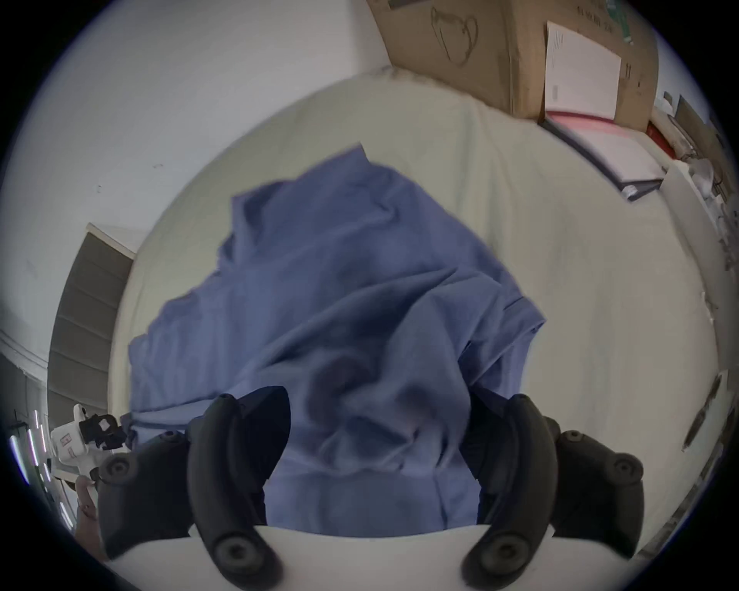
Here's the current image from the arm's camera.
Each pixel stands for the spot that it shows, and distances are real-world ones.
| line length the spot at pixel (x=357, y=311) to the spot at pixel (x=346, y=110) | 0.39 m |
| farther item, the spot at pixel (x=439, y=187) vs the spot at pixel (x=238, y=130) | the spot at pixel (x=238, y=130) |
| the spot at pixel (x=346, y=110) camera range | 0.31 m |
| the spot at pixel (x=370, y=104) depth (from camera) | 0.29 m |
| the spot at pixel (x=357, y=311) camera distance | 0.15 m |
| estimated depth of the spot at pixel (x=407, y=144) | 0.21 m |
